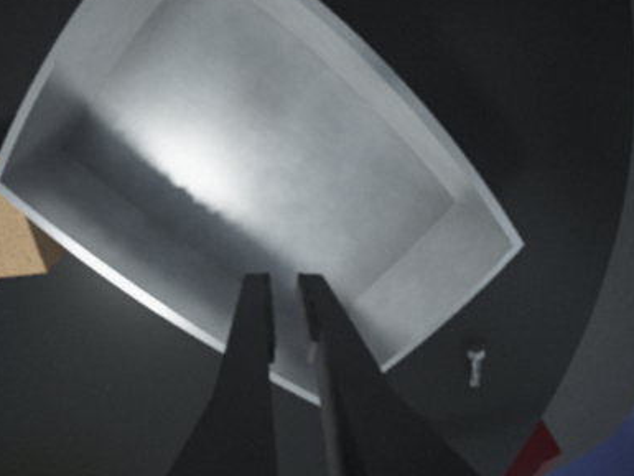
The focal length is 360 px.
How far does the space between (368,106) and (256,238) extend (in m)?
0.13

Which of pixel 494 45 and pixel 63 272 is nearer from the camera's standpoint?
pixel 494 45

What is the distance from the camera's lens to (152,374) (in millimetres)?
331

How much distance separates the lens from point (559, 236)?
13.29 inches

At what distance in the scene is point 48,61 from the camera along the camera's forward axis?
0.413 feet

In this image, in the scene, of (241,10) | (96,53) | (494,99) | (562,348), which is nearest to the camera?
(96,53)

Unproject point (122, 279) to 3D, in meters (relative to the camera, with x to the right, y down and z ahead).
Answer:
(-0.112, 0.025, 0.184)

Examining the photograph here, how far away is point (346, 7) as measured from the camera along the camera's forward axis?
0.22m

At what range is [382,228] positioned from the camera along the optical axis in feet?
0.96

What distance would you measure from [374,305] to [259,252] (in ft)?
0.35

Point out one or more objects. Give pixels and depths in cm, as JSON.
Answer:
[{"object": "bin", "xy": [246, 157], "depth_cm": 24.9}, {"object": "box", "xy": [0, 226], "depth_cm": 18.9}, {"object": "bolt", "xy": [476, 354], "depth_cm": 36.4}]

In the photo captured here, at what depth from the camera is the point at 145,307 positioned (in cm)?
29.4

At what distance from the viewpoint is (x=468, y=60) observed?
0.805 feet

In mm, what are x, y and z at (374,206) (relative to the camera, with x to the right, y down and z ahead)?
(46, -25, 283)

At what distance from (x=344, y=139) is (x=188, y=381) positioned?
286 mm

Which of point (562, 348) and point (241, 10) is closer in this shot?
point (241, 10)

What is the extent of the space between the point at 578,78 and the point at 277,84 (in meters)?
0.29

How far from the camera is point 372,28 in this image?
0.23 meters
